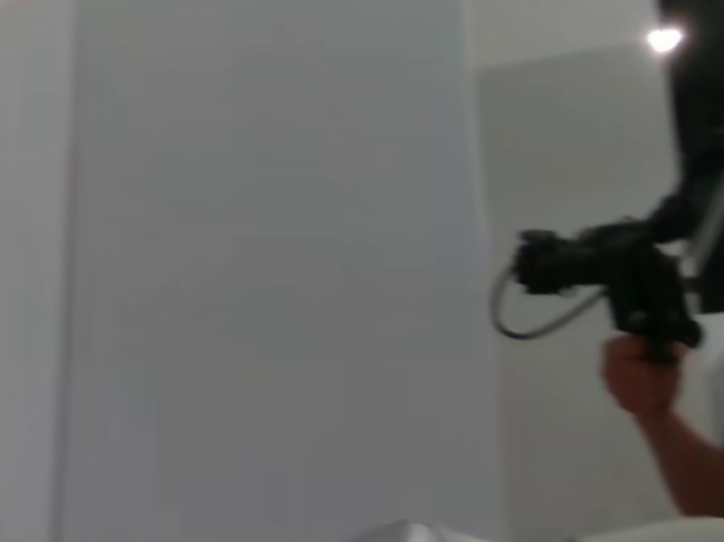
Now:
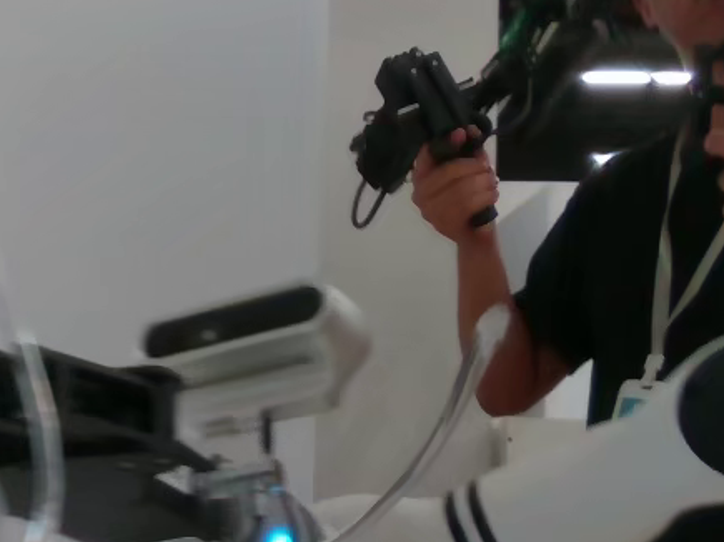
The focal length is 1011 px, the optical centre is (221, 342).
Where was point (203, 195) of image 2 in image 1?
[382, 387]
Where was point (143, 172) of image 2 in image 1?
[325, 372]
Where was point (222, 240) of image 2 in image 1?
[404, 426]
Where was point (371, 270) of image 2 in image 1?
[577, 429]
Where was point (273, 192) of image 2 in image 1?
[448, 377]
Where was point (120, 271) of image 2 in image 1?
[312, 465]
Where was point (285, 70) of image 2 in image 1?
[446, 266]
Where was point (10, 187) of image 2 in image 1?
[209, 398]
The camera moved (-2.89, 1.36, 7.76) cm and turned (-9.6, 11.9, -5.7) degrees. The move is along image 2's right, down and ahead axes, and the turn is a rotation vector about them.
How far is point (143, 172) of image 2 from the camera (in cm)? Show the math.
Match in image 1: (325, 372)
Lens distortion: small
Without the rotation = (325, 372) rotated by (9.6, -11.9, 5.7) degrees = (119, 201)
Disparity in y = 201 − 172 = 29 px
Pixels from centre = 201 − 342 = -141 px
Depth = (focal length × move down − pixels from centre × move ahead) ÷ disparity = (1011 × 1.36 − (-141) × 7.76) ÷ 29 = (1374.96 − (-1094.16)) ÷ 29 = 2469.12 ÷ 29 = 85.1 cm
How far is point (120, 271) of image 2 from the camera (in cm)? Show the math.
Match in image 1: (312, 465)
Lens distortion: small
Without the rotation = (312, 465) rotated by (9.6, -11.9, 5.7) degrees = (97, 293)
Disparity in x = 97 − 120 = -23 px
Pixels from centre = 97 − 221 = -124 px
Depth = (focal length × move right − pixels from centre × move ahead) ÷ disparity = (1011 × (-2.89) − (-124) × 7.76) ÷ (-23) = (-2921.79 − (-962.24)) ÷ (-23) = -1959.55 ÷ (-23) = 85.2 cm
